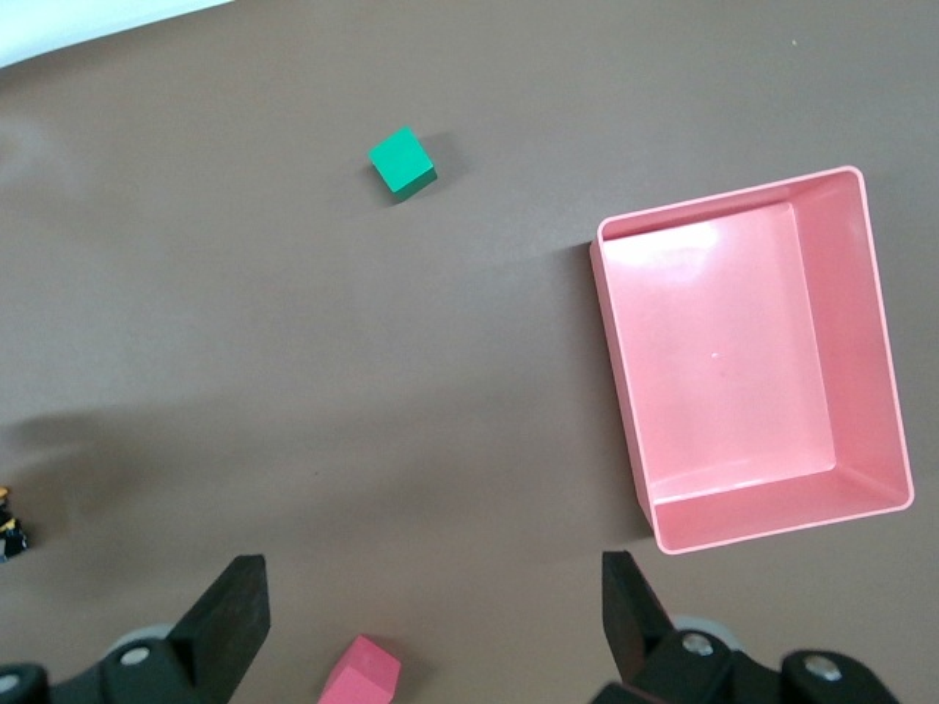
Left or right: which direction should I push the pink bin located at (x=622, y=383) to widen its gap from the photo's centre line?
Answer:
Right.
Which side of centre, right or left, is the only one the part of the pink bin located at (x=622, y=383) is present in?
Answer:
Right.
